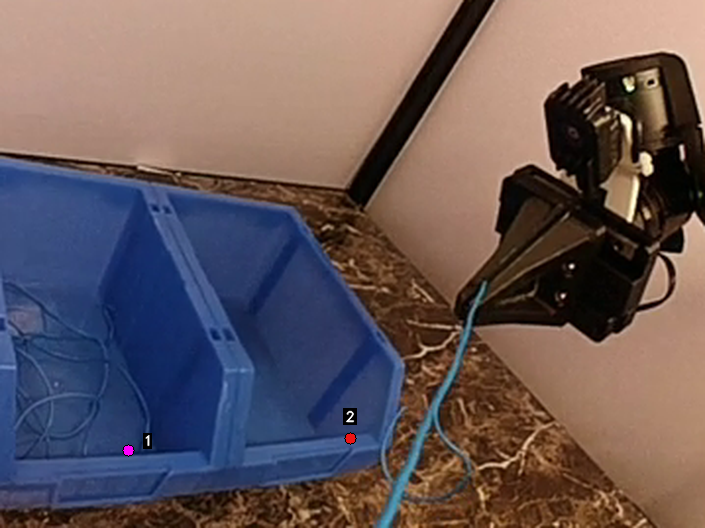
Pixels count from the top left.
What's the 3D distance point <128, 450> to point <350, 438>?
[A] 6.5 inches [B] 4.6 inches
[A]
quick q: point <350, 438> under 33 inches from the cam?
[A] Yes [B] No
[A]
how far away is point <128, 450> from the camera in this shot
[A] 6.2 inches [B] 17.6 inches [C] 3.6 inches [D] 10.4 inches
[B]
